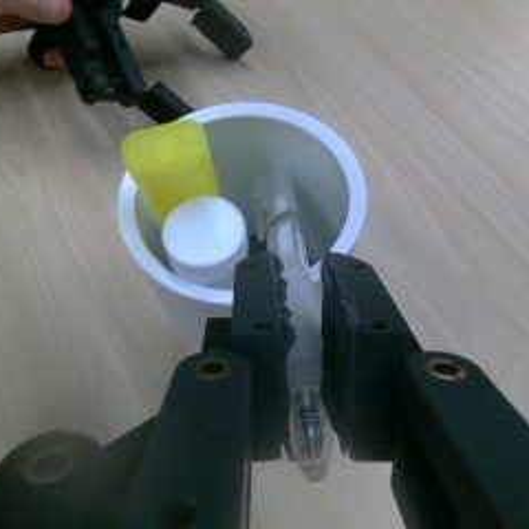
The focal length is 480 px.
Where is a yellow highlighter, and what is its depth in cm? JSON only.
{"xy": [166, 150], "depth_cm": 13.3}
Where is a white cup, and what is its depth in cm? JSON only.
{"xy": [265, 137], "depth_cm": 19.1}
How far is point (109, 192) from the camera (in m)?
0.289
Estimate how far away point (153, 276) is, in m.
0.150
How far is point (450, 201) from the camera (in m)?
0.275
